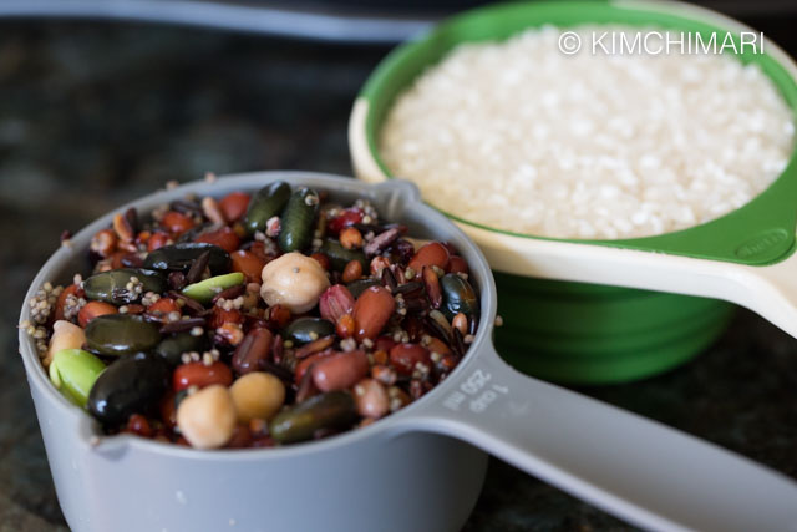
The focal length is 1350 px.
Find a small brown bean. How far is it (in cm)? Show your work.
Position in the image: (201, 375)
Opposite edges: (172, 378), (232, 373)
Span in the image = √((232 − 172)² + (378 − 373)²) = 60 px
True span ≈ 1.0 cm
Distance = focal length × true span ÷ span in the image = 1350 × 1.0 ÷ 60 = 22.5 cm
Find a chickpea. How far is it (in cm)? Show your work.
Position in the image: (293, 282)
Opposite edges: (263, 282), (328, 282)
Span in the image = 328 − 263 = 65 px
True span ≈ 1.2 cm
Distance = focal length × true span ÷ span in the image = 1350 × 1.2 ÷ 65 = 24.9 cm
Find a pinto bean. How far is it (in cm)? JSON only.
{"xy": [340, 370], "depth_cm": 22.9}
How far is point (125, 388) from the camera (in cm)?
22.7
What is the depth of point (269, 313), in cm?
24.9
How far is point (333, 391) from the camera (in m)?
0.23
